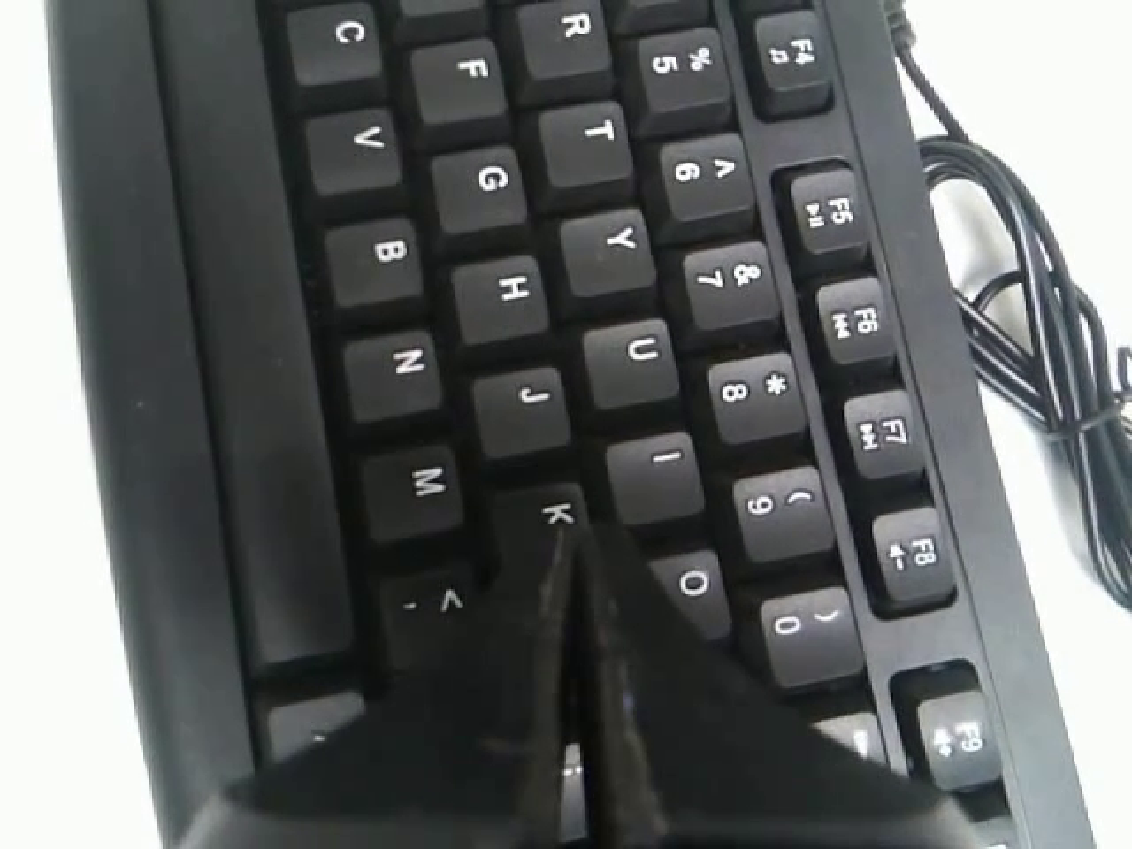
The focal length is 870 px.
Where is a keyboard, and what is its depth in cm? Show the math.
Position in the image: (443, 275)
Endpoints: (92, 424), (984, 424)
Apparent span = 984 - 92 = 892 px
True span ≈ 14.8 cm
Depth = focal length × true span / apparent span = 870 × 14.8 / 892 = 14.4 cm
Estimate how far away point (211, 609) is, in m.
0.14
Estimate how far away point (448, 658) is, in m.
0.08
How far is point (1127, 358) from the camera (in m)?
0.17
